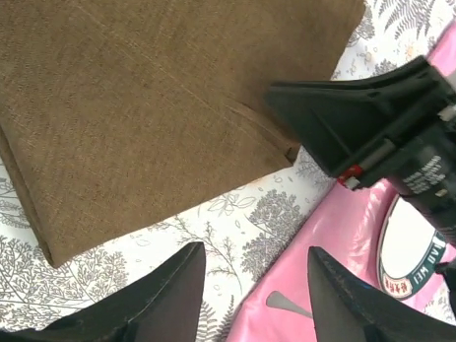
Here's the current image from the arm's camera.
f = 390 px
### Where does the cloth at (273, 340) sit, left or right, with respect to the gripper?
right

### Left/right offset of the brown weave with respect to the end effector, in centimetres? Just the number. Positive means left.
8.5

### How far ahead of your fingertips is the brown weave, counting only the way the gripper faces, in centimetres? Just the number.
12.9

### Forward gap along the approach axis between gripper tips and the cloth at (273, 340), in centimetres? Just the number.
6.5

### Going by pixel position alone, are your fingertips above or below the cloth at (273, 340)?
above

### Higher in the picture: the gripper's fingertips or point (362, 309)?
the gripper's fingertips

